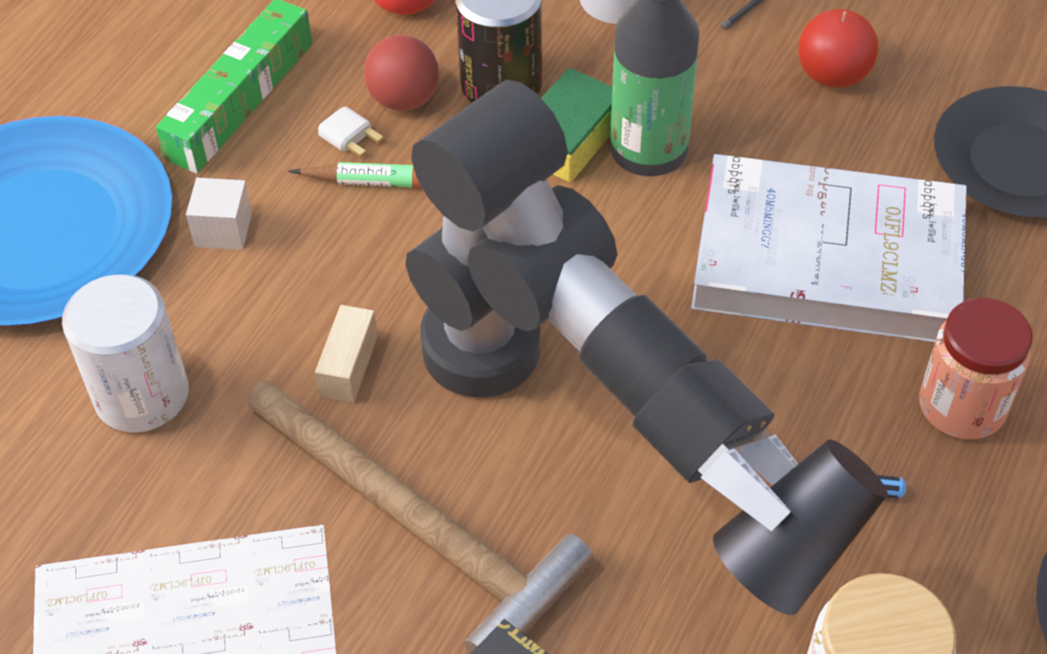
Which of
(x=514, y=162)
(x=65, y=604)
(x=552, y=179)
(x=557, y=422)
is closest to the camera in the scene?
(x=514, y=162)

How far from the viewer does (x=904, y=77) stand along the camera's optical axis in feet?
4.840

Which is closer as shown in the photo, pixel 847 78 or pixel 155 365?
pixel 155 365

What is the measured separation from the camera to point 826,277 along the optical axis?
1.294 meters

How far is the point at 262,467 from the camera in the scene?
123.2cm

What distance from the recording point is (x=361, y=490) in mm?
1200

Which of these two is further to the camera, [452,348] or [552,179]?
[552,179]

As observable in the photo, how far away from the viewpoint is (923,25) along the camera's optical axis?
1.516 meters

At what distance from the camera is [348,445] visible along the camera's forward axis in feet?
3.982

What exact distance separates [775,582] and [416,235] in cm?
47.6

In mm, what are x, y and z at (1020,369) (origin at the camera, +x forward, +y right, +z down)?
(1178, 361, 31)

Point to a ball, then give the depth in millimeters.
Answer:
[401,73], 1406 millimeters

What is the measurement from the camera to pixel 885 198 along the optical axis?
1344 millimetres

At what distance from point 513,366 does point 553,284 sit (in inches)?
6.12

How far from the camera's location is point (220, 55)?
1503 millimetres

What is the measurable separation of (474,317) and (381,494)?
0.484ft

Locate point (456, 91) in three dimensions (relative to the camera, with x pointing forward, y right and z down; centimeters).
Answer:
(147.2, -6.0, -21.4)

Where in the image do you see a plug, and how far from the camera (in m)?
(348, 131), 1.421 m

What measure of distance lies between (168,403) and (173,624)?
17.7 cm
